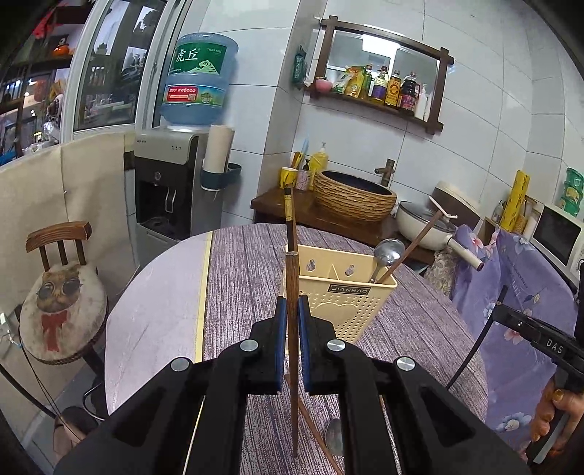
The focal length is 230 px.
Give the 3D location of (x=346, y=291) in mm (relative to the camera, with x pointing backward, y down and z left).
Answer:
(-253, 54, -62)

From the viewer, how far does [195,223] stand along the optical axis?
82.7cm

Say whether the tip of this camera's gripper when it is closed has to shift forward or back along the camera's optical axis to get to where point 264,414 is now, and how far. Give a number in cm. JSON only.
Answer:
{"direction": "forward", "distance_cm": 9.0}

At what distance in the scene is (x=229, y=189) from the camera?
0.96 metres

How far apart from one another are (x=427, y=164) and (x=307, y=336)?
129.5cm

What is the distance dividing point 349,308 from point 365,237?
0.59m

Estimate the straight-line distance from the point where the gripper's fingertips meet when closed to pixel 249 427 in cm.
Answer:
20.2

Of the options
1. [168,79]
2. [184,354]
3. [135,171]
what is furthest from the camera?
[135,171]

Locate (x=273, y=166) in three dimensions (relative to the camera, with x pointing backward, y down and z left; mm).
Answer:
(-1018, -374, 89)

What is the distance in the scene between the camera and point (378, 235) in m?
0.82

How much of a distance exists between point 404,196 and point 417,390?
1283 mm

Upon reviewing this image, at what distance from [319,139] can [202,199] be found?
2.364 ft

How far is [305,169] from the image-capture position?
1.11 metres

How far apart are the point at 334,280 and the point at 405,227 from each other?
0.71 metres

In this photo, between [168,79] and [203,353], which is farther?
[168,79]

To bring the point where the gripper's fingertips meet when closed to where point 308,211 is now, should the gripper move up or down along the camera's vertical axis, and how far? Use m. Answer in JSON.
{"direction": "up", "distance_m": 0.173}

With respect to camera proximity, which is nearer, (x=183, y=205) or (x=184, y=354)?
(x=184, y=354)

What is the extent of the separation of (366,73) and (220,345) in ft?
4.10

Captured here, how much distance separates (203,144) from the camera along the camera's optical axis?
67.8 cm

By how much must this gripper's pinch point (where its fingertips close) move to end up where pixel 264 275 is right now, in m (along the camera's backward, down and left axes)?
(-0.342, 0.029, 0.061)

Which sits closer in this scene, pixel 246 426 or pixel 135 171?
pixel 246 426

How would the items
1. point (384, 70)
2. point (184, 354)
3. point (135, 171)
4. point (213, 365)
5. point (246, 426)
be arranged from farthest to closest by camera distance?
point (384, 70) → point (135, 171) → point (184, 354) → point (246, 426) → point (213, 365)

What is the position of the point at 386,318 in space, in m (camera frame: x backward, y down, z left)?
(-0.423, 0.152, -0.196)

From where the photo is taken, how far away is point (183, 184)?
0.69 meters

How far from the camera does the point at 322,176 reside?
0.87 m

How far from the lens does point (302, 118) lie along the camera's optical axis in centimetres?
110.9

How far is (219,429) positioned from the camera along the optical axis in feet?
0.13
